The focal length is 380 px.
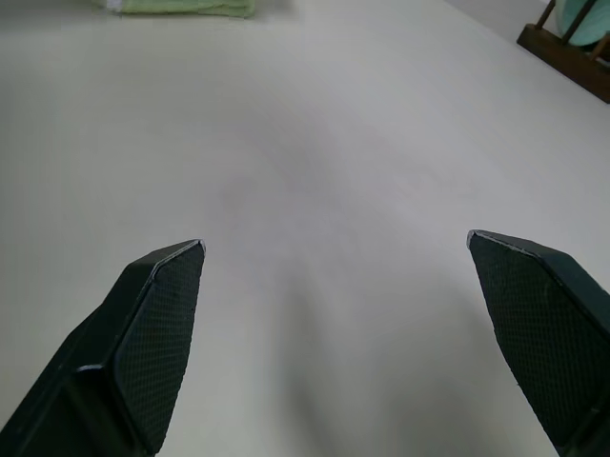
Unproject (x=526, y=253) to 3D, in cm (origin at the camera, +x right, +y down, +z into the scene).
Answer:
(4.6, 0.5, 7.6)

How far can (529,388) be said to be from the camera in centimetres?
7.5

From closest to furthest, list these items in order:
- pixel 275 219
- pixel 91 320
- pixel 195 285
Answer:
pixel 91 320
pixel 195 285
pixel 275 219

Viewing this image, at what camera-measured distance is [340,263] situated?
188 millimetres

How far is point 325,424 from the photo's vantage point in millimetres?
142

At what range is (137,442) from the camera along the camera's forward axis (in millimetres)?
64

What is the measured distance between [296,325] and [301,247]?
0.141 ft

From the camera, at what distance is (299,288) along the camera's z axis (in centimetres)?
17.7

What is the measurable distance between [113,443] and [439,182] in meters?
0.226

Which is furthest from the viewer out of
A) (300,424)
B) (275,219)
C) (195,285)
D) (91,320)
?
(275,219)

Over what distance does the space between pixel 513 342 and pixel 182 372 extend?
0.239 ft

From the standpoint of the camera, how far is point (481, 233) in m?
0.097

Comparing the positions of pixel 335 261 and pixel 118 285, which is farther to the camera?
pixel 335 261

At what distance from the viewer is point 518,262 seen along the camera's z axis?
0.257 feet

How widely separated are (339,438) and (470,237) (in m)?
0.090

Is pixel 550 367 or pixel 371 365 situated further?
pixel 371 365

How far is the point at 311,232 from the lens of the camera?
19.9cm

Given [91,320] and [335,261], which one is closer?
[91,320]

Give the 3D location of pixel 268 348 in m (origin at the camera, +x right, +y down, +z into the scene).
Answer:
(-0.013, 0.050, 0.157)

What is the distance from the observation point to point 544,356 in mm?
70

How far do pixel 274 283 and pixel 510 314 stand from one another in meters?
0.112

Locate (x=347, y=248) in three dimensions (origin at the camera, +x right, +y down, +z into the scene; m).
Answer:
(0.024, 0.010, 0.195)

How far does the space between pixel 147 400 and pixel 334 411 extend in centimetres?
9.8
